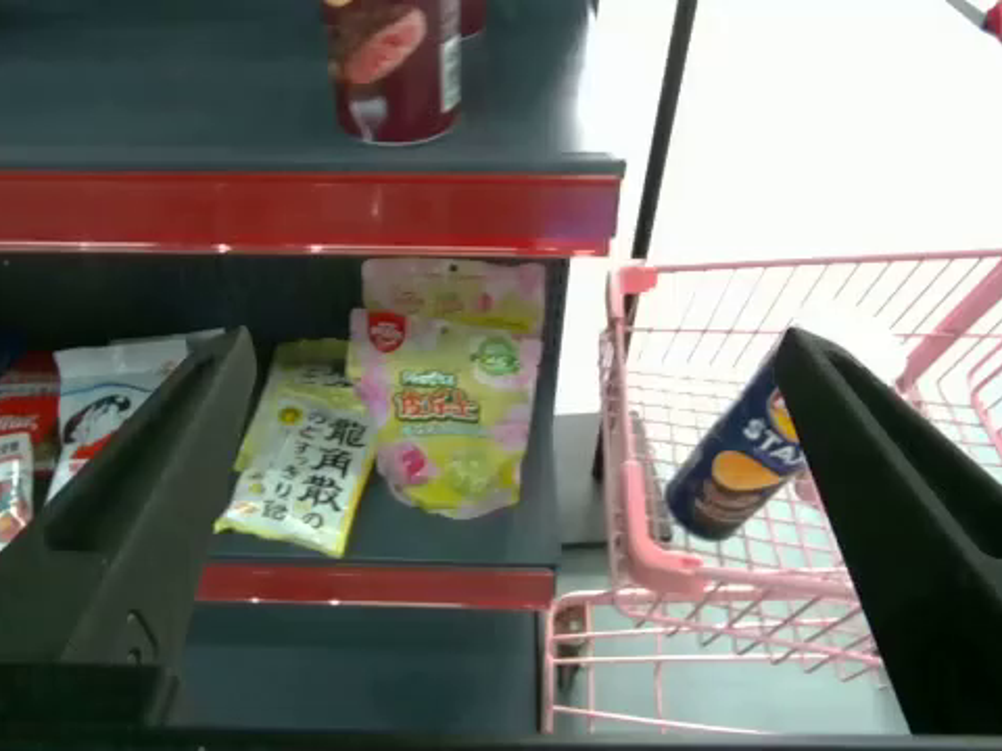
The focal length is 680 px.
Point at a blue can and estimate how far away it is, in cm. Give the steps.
Position in the image: (746, 457)
Edges: (709, 429), (779, 485)
Apparent size = √((779 - 709)² + (485 - 429)²) = 90 px
Real size ≈ 6.1 cm
Depth = focal length · real size / apparent size = 680 · 6.1 / 90 = 46.1 cm
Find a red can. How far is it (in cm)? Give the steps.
Position in the image: (393, 34)
Edges: (330, 71), (460, 71)
Apparent size = 460 - 330 = 130 px
Real size ≈ 6.4 cm
Depth = focal length · real size / apparent size = 680 · 6.4 / 130 = 33.5 cm
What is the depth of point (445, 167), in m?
0.337
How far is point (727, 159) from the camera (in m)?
2.145
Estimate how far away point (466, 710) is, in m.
0.920
